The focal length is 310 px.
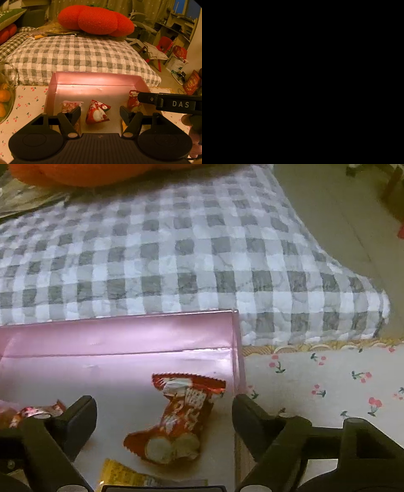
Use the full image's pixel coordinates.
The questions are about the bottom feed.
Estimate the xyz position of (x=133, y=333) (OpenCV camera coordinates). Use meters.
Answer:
(-0.057, 0.005, 0.260)

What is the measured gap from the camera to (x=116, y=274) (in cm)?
26.4

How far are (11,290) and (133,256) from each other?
13.3 centimetres

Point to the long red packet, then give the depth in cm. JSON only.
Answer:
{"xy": [181, 418], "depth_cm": 19.7}

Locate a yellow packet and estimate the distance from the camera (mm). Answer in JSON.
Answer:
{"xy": [127, 475], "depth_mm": 187}

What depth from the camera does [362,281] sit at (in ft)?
0.868

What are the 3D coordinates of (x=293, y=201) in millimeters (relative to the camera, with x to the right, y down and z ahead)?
(373, -500, 1145)

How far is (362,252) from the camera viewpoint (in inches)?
34.71

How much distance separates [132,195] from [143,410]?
24.9cm

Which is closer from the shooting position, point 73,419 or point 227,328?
point 73,419

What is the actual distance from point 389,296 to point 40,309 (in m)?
0.827

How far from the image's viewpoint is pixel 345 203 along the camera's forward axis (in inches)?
43.50

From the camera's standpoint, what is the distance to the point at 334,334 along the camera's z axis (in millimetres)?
265

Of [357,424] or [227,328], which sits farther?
[227,328]

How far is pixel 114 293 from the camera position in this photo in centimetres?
26.2

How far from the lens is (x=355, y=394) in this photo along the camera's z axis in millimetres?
227

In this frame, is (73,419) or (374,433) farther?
(73,419)

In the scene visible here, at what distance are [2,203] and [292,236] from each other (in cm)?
40.4

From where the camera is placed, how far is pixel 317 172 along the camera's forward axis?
1332mm
